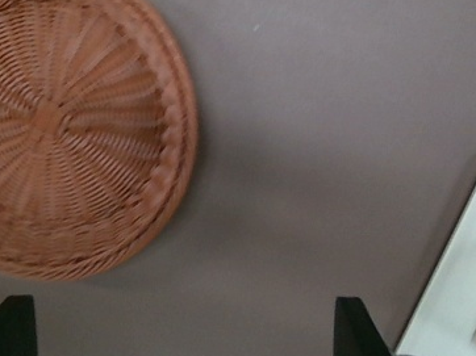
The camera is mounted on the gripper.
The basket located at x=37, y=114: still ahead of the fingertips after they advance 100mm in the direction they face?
yes
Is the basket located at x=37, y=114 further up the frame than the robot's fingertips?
yes
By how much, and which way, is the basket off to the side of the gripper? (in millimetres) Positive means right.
-168
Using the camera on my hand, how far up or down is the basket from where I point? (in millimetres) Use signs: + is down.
-22
